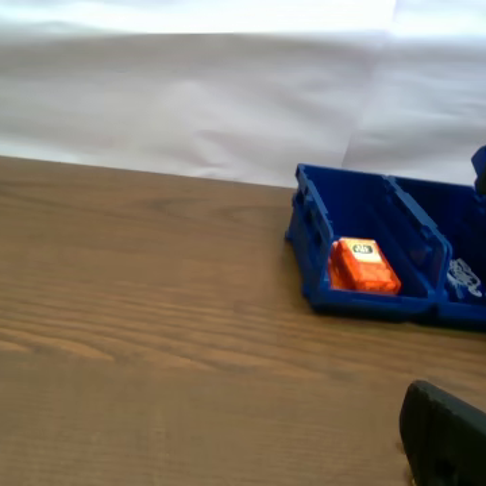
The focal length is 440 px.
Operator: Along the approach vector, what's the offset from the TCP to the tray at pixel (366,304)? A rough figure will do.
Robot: I'd say 25 cm.
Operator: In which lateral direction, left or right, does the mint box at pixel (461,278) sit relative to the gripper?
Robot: I'd say right.
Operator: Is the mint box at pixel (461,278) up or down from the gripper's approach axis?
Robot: Go down.
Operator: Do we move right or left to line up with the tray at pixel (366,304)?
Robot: Right!
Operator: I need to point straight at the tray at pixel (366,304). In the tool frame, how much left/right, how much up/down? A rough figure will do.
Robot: The gripper should go 14 cm right and 14 cm down.
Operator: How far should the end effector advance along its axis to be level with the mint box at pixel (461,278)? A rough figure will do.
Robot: Around 31 cm forward.
